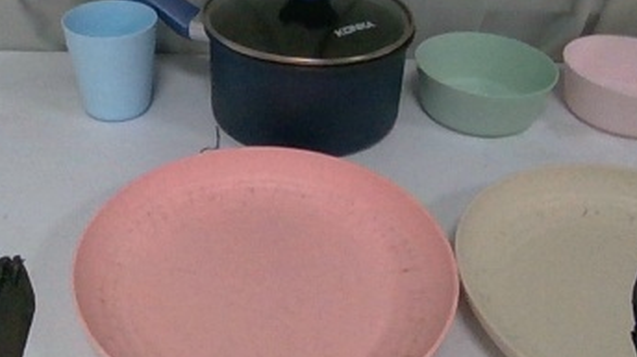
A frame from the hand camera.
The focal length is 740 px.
forward TCP travel left to the pink plate located at <265, 280>:
10.5 inches
gripper advance to level with the beige plate located at <584, 283>:
10.3 inches
tool-frame planar gripper move to the beige plate located at <584, 283>:
7.8 inches to the right and 9.9 inches down
vertical fingertip jog to the pink plate located at <265, 280> in wrist frame:
10.0 inches down
